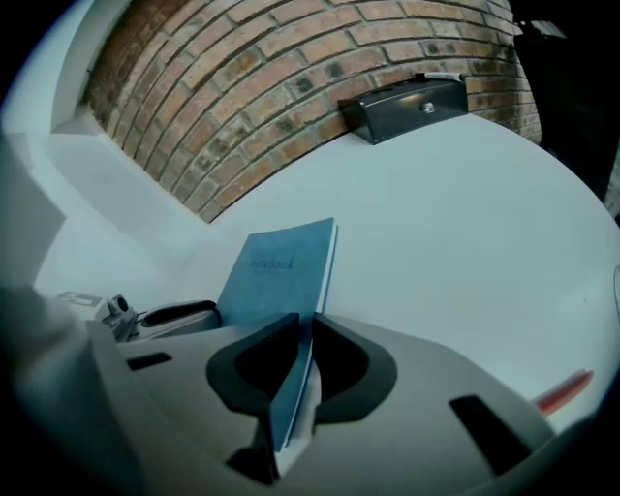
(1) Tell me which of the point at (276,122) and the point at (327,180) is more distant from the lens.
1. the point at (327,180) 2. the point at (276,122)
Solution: 2
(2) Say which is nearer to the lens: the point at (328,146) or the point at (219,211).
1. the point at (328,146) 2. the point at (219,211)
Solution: 1
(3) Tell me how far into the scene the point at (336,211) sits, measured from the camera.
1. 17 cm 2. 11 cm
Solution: 1
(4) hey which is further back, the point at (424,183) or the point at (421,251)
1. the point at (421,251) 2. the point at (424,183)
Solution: 2
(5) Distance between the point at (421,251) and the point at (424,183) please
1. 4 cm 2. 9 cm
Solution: 2
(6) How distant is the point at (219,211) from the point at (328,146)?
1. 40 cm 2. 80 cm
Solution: 1
